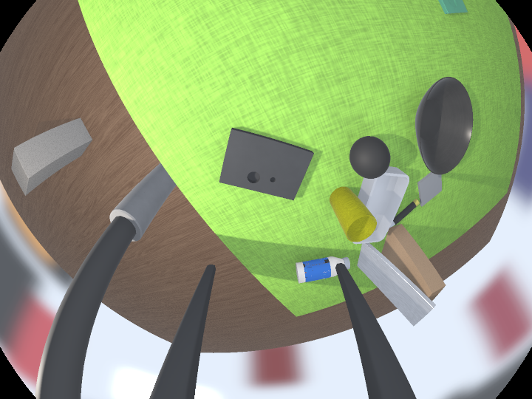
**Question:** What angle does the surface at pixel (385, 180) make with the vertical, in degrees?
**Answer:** 90°

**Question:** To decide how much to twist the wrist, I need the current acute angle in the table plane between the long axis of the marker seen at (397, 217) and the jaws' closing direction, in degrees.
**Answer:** 47°

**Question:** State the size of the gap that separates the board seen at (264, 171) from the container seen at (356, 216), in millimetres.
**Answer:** 67mm

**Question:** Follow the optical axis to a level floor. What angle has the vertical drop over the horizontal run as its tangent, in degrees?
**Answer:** 58°

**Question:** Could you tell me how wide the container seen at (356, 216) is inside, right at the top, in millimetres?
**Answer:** 51mm

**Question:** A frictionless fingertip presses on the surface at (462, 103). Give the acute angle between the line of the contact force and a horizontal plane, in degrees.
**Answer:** 36°

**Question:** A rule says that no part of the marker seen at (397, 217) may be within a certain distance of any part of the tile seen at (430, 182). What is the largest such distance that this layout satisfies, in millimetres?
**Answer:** 11mm

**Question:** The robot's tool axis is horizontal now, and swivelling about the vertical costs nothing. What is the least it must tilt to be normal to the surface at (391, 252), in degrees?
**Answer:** 0°

